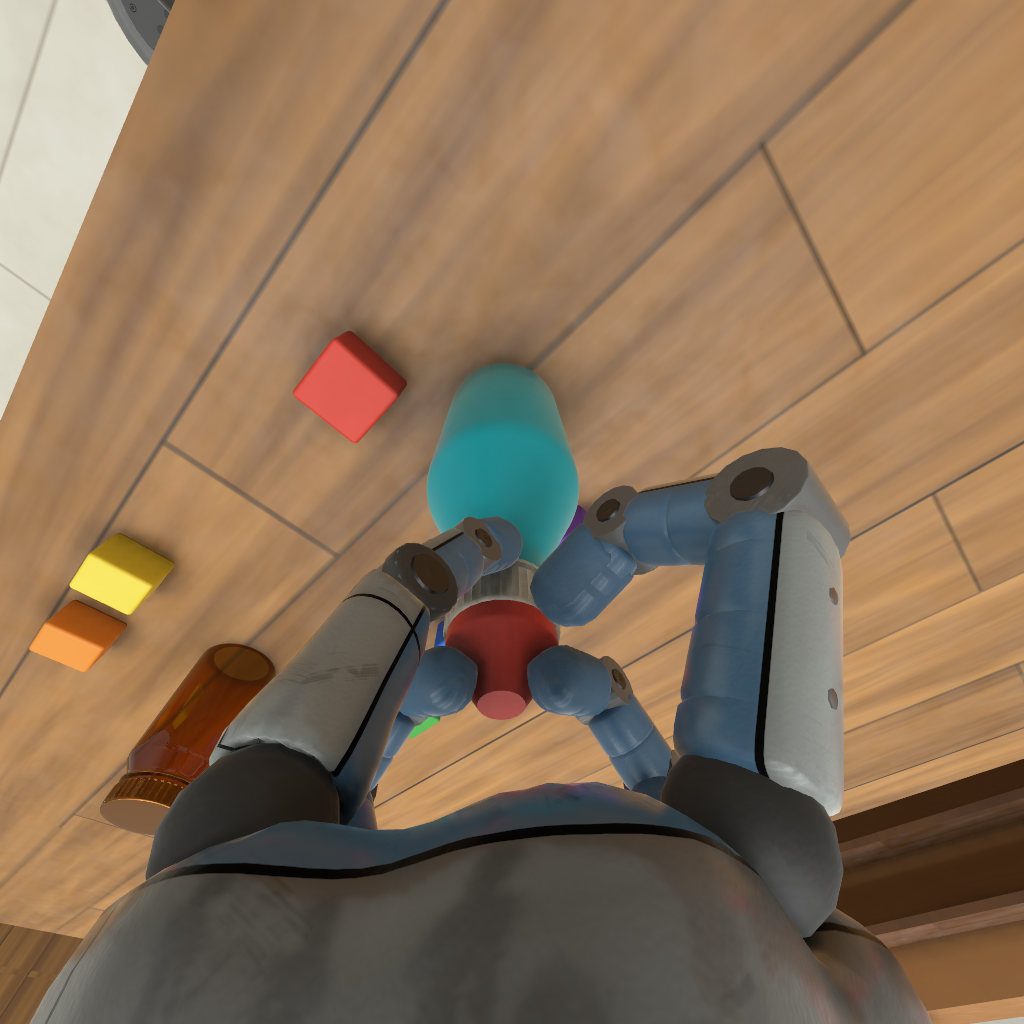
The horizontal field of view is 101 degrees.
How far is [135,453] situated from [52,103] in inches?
43.57

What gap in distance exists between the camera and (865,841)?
127.3cm

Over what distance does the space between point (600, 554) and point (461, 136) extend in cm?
23.3

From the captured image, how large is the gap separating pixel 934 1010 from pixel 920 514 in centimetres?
171.7

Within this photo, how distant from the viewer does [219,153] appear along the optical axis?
0.209 meters

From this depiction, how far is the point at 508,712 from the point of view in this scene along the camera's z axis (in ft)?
0.348

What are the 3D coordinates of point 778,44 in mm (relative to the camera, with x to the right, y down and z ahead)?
(121, -212, 191)

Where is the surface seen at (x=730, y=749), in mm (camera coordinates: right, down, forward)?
(22, 24, 42)

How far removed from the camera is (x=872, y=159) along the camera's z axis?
21.3cm

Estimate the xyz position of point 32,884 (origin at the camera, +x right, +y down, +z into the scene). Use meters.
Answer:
(-0.797, 0.619, 0.702)

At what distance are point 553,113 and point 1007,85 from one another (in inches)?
8.44

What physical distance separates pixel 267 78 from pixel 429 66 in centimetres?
7.5

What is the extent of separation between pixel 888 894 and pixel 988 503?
1.689 metres

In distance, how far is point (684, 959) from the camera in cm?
2.3

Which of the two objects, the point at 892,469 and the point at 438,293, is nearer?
the point at 438,293

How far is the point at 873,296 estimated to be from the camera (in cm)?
24.7

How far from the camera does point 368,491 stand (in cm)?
31.2

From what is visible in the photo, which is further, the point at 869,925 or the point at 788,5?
the point at 869,925

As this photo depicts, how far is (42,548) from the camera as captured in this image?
0.336 m

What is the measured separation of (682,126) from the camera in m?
0.206

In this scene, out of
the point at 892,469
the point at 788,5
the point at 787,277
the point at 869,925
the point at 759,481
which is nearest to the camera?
the point at 759,481

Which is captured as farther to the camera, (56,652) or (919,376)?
(56,652)

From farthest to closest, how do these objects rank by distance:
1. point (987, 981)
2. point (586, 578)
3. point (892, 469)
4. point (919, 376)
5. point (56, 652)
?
1. point (987, 981)
2. point (56, 652)
3. point (892, 469)
4. point (919, 376)
5. point (586, 578)
